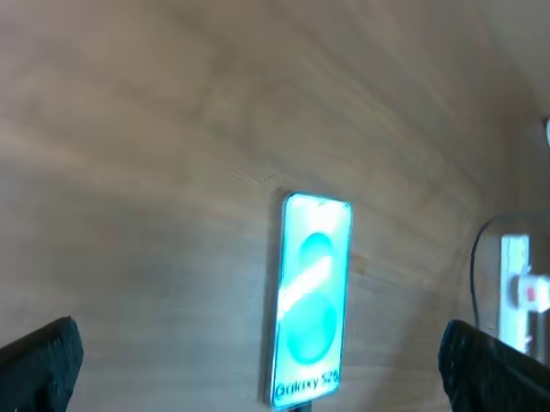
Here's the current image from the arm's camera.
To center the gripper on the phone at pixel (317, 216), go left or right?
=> right
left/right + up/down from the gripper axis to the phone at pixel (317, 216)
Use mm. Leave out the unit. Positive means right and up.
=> [38, -51]
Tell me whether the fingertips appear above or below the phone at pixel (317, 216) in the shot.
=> below
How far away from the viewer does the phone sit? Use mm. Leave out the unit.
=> 267
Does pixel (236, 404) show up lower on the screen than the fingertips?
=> yes
